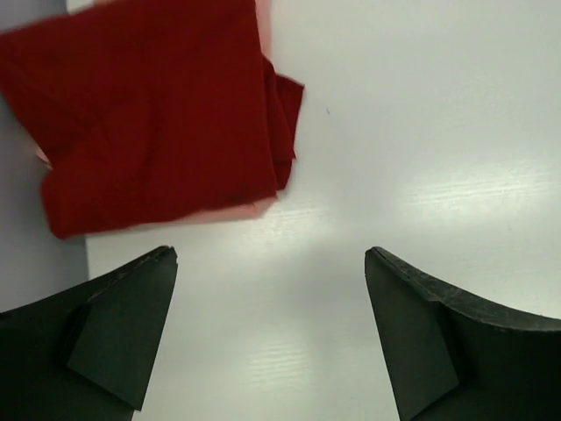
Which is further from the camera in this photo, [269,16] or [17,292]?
[269,16]

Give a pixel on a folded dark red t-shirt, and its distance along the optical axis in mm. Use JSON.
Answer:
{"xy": [159, 115], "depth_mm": 312}

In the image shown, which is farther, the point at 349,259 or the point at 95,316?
the point at 349,259

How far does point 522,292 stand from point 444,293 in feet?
1.012

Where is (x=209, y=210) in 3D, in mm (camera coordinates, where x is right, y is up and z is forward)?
(-69, 5, 323)

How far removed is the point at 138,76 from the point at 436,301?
32.4cm

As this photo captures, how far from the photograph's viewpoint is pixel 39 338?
6.8cm

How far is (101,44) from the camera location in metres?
0.312

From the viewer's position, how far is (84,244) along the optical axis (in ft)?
1.228

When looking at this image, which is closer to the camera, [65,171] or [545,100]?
[65,171]

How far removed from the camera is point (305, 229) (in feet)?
1.155

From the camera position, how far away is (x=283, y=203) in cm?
35.6

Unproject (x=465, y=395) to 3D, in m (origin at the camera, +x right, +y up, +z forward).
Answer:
(0.038, -0.037, 0.070)

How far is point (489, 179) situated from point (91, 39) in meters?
0.404

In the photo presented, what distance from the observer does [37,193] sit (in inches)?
13.82

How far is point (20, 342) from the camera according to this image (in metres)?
0.063

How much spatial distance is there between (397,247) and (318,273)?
0.083m

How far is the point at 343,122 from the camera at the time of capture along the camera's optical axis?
0.358 m
